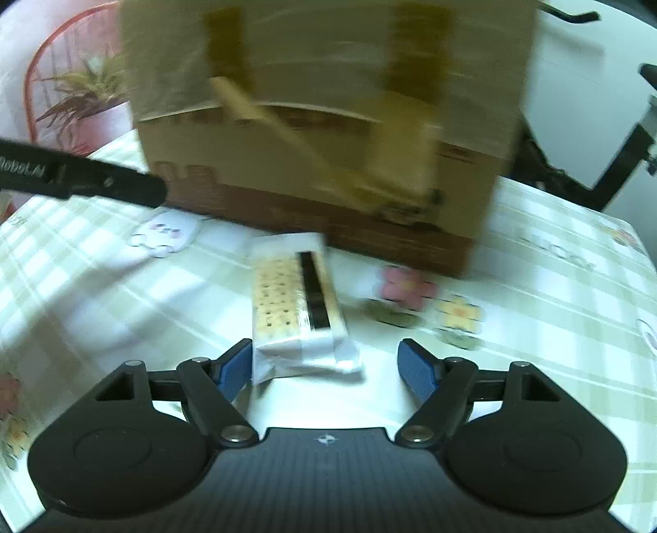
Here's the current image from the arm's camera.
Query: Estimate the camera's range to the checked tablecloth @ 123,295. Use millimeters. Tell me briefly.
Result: Somewhere near 195 mm.
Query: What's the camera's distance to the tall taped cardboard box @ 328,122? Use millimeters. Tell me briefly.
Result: Estimated at 160 mm.
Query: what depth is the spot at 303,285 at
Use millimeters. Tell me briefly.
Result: Approximately 176 mm.
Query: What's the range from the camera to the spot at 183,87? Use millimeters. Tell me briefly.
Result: I'd say 169 mm.
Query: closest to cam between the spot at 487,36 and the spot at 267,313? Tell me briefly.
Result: That's the spot at 487,36.
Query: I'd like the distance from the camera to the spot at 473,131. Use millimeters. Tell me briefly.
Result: 134 mm or so.
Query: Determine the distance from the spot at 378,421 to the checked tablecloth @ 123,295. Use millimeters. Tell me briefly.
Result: roughly 196 mm
